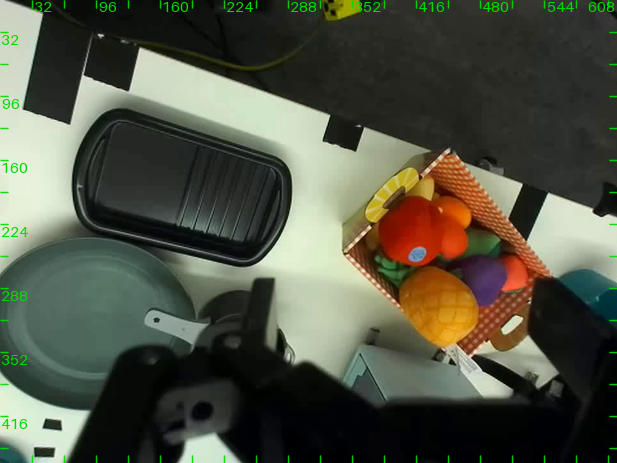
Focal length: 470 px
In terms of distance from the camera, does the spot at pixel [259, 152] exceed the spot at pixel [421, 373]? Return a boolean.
False
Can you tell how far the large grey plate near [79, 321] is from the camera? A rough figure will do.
Approximately 0.63 m.
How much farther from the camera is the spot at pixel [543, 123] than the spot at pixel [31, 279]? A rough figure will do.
Approximately 1.09 m.
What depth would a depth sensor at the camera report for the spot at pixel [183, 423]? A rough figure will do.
Approximately 0.11 m.
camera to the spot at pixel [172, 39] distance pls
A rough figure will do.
Approximately 1.33 m.
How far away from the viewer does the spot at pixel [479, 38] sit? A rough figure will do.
Approximately 1.52 m.
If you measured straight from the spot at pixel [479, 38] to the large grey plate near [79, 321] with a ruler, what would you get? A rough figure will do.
Approximately 1.44 m.
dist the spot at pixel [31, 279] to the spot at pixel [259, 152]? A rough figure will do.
Approximately 0.32 m.
